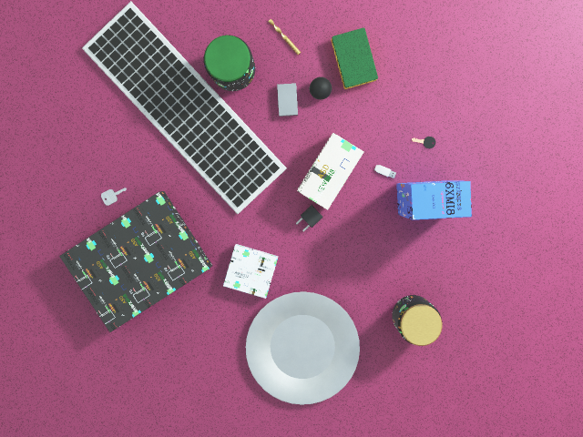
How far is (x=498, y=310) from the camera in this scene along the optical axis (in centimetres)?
150.5

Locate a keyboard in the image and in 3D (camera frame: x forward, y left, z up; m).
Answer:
(184, 107), at (1.470, 0.205, 0.212)

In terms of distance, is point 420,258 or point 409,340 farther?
point 420,258

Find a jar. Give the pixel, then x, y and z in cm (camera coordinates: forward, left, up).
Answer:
(417,320), at (139.6, -22.9, -18.6)

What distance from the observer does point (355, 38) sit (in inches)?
56.90

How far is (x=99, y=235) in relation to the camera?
4.712 ft

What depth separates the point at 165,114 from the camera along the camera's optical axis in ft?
4.814

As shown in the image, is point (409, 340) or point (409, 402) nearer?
point (409, 340)

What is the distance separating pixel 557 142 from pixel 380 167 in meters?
0.346

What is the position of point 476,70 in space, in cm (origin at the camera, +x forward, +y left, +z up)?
(147.9, -35.7, 28.5)

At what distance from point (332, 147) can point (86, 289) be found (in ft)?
1.739

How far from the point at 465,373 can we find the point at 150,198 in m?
0.699

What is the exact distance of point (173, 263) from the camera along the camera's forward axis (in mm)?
1439

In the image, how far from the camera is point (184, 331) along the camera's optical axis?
1.508 m

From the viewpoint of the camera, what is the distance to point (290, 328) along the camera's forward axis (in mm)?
1503

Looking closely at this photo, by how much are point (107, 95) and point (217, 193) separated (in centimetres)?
28.4

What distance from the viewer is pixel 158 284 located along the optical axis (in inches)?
56.74

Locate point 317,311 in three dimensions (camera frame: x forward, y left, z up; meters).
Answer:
(1.497, -0.051, -0.182)
